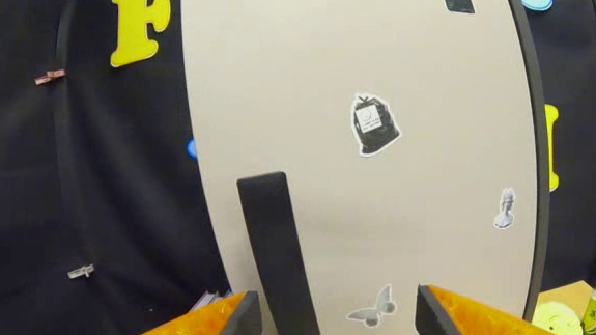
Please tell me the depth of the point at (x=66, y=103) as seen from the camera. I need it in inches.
31.4

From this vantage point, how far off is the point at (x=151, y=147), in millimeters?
836

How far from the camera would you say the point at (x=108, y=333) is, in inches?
32.6

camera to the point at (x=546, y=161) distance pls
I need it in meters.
0.273

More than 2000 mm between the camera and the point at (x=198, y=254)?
No.

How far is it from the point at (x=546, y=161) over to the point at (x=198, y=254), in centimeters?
83.0

